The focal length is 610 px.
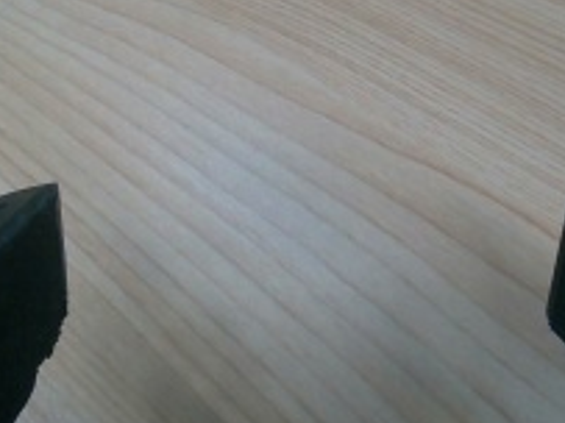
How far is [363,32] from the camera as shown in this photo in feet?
0.564

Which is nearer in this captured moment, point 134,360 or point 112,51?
point 134,360

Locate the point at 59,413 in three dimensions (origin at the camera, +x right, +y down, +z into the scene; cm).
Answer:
(-4.4, 3.9, 11.7)

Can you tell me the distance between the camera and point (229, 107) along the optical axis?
15.7 cm

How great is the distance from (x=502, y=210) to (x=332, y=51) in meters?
0.063

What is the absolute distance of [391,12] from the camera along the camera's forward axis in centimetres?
17.6

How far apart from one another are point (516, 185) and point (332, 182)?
1.70 inches

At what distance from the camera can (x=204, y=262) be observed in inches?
5.29

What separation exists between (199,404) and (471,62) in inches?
4.48

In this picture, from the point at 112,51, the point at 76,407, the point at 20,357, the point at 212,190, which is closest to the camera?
the point at 20,357

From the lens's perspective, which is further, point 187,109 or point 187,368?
point 187,109

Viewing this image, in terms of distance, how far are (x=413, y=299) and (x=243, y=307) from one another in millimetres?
36

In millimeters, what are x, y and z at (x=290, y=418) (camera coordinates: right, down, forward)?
(1, 40, 118)

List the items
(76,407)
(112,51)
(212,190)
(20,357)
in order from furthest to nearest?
(112,51), (212,190), (76,407), (20,357)

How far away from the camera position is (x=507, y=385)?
12.2 centimetres

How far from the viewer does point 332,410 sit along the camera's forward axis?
11.9cm

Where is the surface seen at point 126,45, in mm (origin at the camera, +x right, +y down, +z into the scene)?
(-44, -47, 168)

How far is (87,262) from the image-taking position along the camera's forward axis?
0.134m

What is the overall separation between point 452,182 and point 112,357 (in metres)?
0.087

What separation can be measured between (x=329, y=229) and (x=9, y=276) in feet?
0.258

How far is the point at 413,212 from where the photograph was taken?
0.142 metres

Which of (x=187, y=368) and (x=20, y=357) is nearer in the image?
(x=20, y=357)

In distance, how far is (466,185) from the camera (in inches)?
5.73
